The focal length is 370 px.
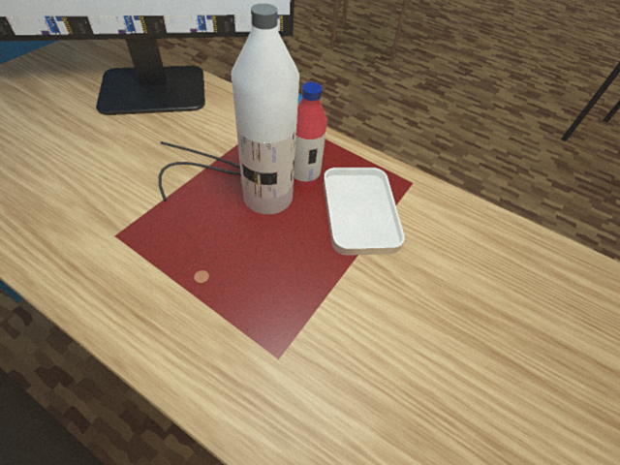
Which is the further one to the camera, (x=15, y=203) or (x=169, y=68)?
(x=169, y=68)

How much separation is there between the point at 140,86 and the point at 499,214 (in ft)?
2.585

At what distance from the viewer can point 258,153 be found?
538 millimetres

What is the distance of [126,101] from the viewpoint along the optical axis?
31.05 inches

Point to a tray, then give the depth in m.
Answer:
(361, 211), 0.661 m

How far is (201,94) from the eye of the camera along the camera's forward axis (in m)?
0.823

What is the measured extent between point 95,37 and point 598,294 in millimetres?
1005

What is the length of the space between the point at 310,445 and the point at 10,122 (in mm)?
810

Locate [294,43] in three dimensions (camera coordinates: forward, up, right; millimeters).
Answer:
(2339, 1185, -100)

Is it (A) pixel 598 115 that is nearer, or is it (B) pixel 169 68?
(B) pixel 169 68

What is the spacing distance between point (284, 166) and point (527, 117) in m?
1.983

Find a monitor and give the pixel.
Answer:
(140, 41)

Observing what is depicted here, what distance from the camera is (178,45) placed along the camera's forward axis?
2.221 meters

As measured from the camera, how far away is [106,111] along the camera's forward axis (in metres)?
0.764

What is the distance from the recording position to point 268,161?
0.549 metres

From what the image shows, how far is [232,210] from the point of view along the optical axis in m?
0.644

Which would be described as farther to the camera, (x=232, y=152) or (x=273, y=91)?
(x=232, y=152)

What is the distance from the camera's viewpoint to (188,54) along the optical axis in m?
2.164

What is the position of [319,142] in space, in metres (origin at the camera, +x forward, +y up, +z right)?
(0.617, 0.148, 0.015)

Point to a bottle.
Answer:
[265, 114]
